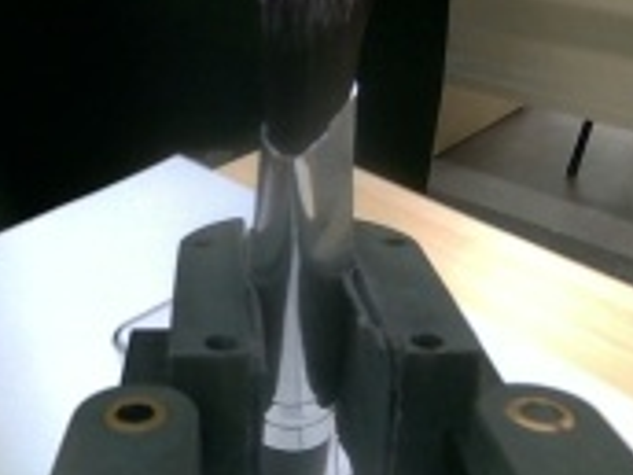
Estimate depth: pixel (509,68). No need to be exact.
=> Roughly 165 cm from the viewpoint.
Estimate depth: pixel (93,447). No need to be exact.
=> Roughly 6 cm from the viewpoint.
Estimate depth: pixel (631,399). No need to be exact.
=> Roughly 36 cm from the viewpoint.
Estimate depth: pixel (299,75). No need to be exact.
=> Roughly 8 cm from the viewpoint.
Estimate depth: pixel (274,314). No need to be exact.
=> Roughly 9 cm from the viewpoint.
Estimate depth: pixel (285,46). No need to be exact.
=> Roughly 8 cm from the viewpoint.
